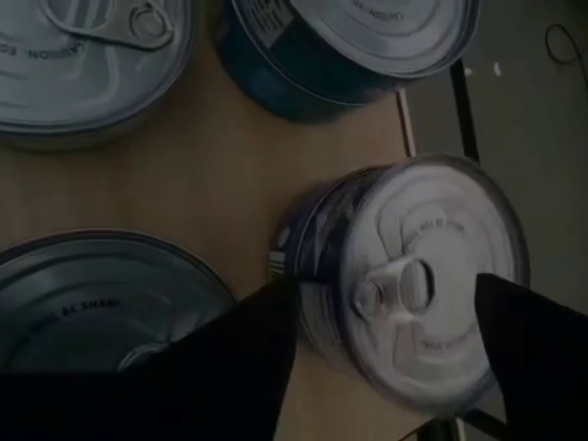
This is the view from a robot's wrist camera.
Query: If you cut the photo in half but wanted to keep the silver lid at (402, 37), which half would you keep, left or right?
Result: right
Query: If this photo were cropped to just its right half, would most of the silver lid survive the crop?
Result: yes
